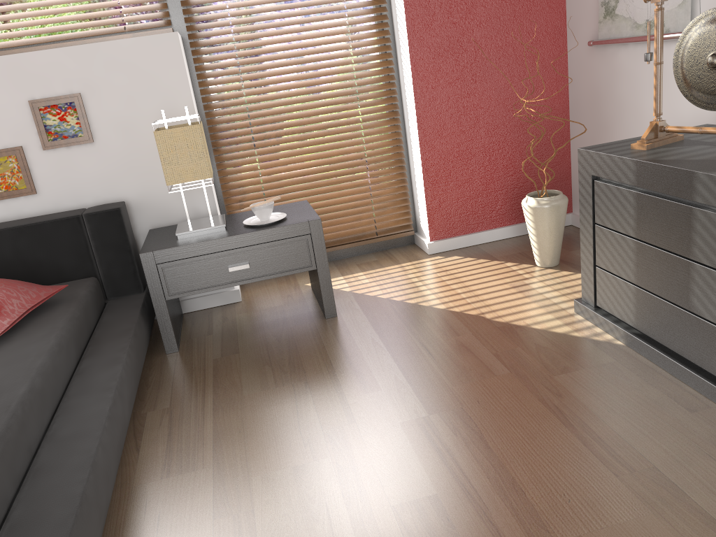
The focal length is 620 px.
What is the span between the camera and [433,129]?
299 centimetres

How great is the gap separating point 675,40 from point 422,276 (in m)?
1.37

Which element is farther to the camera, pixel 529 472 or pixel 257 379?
pixel 257 379

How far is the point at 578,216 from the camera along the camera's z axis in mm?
3208

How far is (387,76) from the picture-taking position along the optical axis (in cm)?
306

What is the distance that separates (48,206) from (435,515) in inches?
82.2

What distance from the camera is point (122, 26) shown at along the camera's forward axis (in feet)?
9.01

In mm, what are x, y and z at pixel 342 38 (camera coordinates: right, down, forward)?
(-72, -1100, 2960)

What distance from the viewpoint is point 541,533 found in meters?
1.31

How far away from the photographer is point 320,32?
2935 millimetres

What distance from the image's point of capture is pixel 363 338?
92.1 inches

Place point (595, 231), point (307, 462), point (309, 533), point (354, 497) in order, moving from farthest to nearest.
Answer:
point (595, 231) > point (307, 462) > point (354, 497) > point (309, 533)

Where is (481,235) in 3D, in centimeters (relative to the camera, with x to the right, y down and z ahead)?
(64, -17, 319)

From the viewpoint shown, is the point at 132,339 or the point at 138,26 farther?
the point at 138,26

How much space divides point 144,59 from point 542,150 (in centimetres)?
193

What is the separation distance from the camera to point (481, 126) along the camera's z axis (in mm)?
3043

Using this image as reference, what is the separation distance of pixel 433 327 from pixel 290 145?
126 cm

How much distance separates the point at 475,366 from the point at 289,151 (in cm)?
156

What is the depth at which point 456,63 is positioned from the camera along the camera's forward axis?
9.61 ft

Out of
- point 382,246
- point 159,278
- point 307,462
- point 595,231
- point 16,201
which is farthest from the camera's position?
point 382,246

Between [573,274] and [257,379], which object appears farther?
[573,274]

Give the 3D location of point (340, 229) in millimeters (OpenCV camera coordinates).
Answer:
(-89, -201, 3217)

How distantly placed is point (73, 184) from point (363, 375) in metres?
1.51
